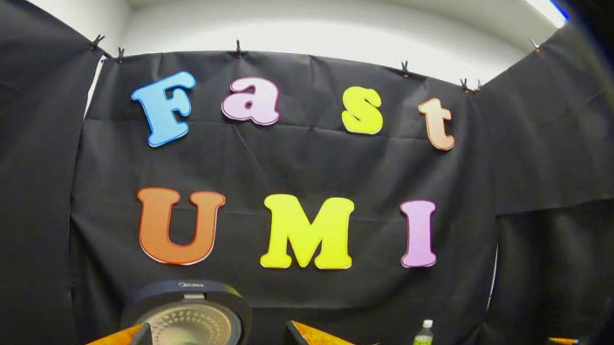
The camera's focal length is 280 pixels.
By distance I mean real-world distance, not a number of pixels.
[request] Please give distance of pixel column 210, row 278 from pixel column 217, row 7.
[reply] ~186.2 centimeters
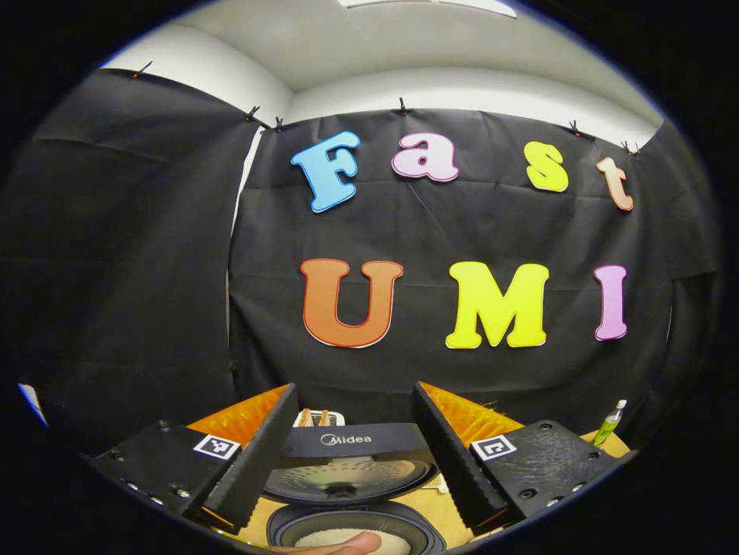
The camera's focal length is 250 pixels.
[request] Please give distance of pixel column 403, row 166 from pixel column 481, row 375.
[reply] ~78.9 centimeters
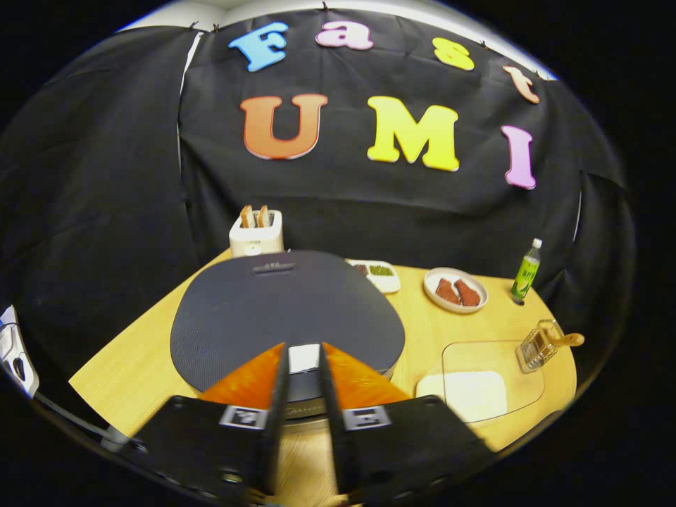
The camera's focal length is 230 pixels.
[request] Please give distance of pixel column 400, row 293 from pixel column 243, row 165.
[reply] ~68.0 centimeters
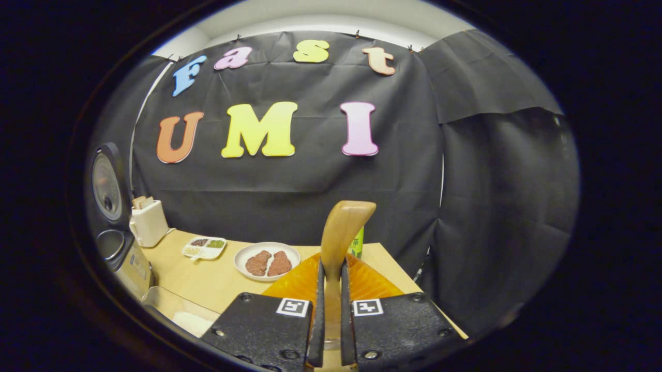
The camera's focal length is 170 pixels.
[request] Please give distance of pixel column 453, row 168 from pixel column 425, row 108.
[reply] ~39.8 centimeters
